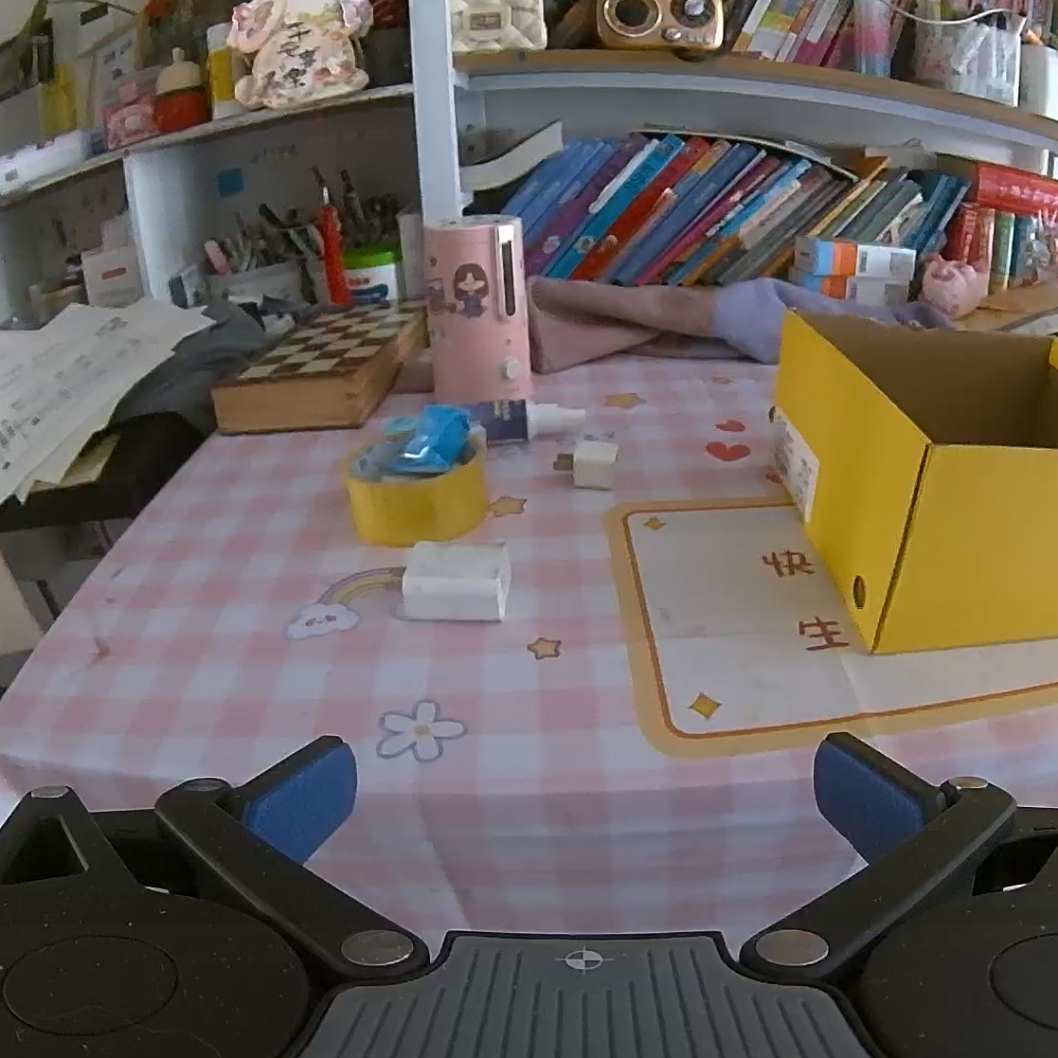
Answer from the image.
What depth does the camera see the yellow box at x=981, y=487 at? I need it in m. about 0.282 meters
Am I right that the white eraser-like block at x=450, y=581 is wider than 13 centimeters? no
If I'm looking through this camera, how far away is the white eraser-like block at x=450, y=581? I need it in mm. about 358 millimeters
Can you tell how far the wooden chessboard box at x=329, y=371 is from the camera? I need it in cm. about 56.4 centimeters
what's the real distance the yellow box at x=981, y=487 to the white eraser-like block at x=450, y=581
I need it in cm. about 26.2 centimeters
